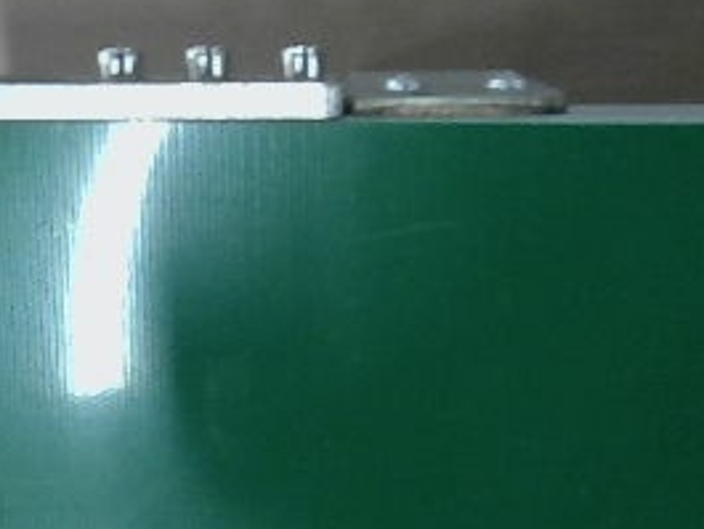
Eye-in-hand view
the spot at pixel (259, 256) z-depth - 0.191 m
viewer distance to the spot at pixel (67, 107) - 0.183 m
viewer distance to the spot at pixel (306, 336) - 0.194 m
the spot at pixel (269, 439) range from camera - 0.197 m
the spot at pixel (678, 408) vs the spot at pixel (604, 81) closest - the spot at pixel (678, 408)
